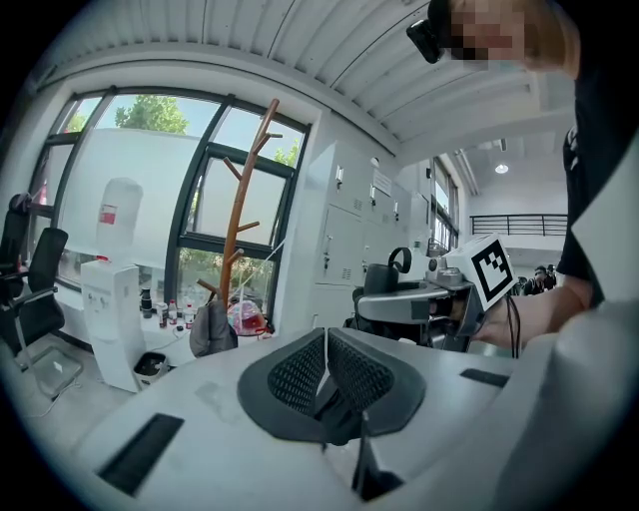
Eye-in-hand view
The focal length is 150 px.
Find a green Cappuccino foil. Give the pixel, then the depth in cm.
Not found
